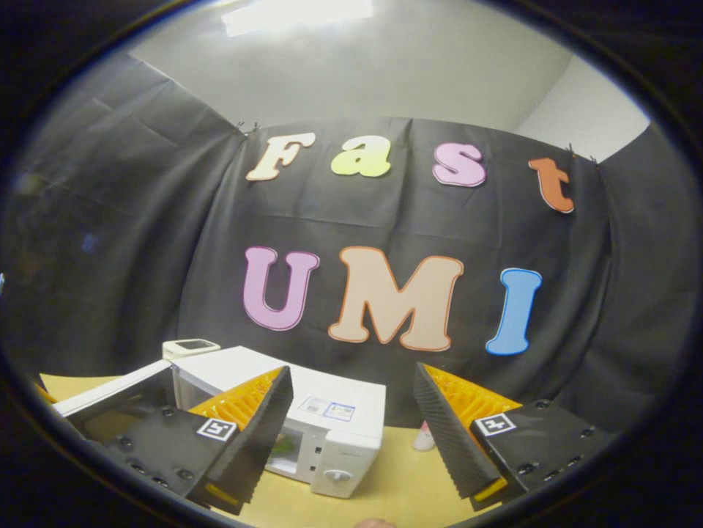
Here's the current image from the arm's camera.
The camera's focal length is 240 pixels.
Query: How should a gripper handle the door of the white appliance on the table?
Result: Pull it gently along its hinge's swing, without forcing it or tipping the appliance.
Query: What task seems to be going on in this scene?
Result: A two-fingered gripper seems to be working at a white microwave, perhaps to open or close its door or move something in or out.
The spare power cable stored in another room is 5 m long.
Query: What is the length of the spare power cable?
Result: 5 m
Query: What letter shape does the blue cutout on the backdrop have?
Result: A capital I
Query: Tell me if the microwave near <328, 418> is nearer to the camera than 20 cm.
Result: nope
